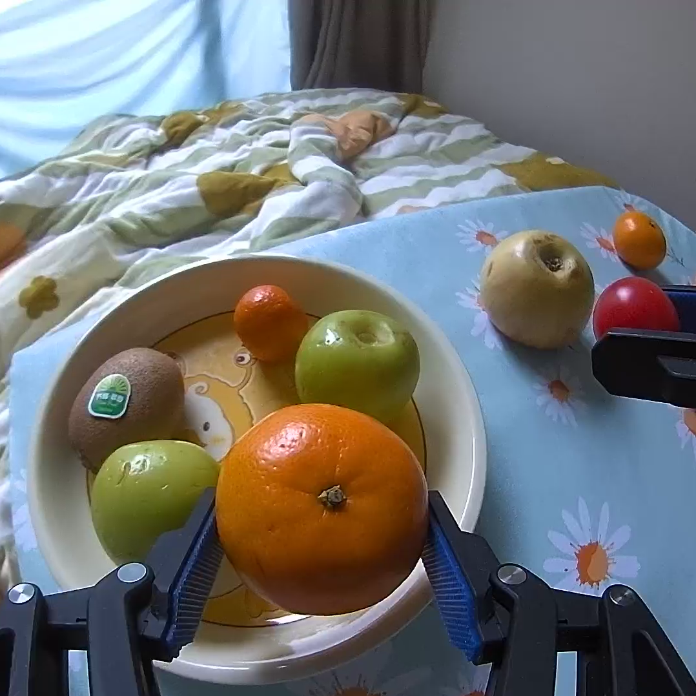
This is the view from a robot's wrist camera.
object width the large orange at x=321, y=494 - 5.1 cm.
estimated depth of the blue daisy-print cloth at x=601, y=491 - 17.1 cm.
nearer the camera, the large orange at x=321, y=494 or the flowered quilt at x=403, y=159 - The large orange.
